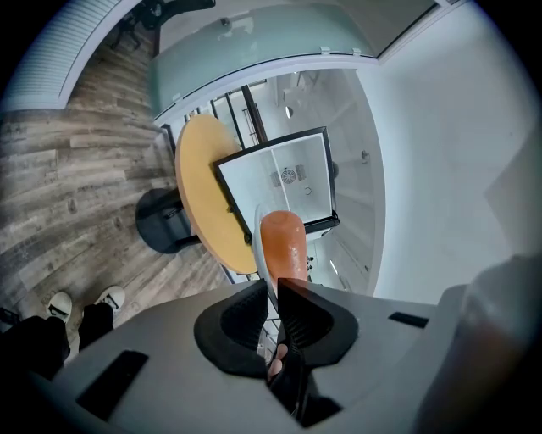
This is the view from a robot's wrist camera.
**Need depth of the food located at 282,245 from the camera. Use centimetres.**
11.9 centimetres

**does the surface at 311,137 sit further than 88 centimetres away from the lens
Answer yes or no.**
no

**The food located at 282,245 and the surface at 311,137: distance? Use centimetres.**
46.4 centimetres

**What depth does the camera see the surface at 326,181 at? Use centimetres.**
52.8 centimetres

